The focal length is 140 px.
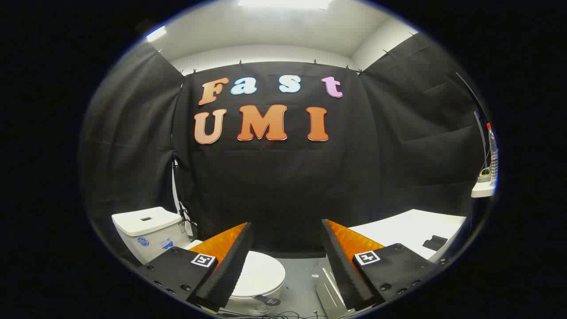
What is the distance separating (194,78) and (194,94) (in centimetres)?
32.6

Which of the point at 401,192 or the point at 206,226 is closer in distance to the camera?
the point at 401,192

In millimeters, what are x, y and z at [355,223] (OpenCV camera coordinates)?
(668, 699, 1164)

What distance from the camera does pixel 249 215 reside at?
1.176 m

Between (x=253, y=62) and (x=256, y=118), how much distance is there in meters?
0.832

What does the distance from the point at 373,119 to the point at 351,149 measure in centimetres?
44.5

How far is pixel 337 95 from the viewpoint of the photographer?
1.155 metres

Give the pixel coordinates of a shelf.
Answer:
(482, 188)

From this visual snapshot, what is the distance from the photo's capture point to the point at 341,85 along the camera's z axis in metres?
1.159

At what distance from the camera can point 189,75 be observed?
105.7cm

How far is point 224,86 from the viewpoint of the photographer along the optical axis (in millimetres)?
1131

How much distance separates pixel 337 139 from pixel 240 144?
822mm

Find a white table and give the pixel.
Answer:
(407, 230)

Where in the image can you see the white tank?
[148, 228]

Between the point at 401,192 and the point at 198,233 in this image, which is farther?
the point at 198,233

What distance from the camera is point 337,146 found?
1.153 metres

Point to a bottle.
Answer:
(492, 155)

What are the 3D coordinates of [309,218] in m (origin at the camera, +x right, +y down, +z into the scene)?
(0.199, 0.584, 1.172)

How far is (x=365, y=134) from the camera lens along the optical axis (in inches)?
45.10

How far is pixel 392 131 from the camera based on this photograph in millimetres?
969
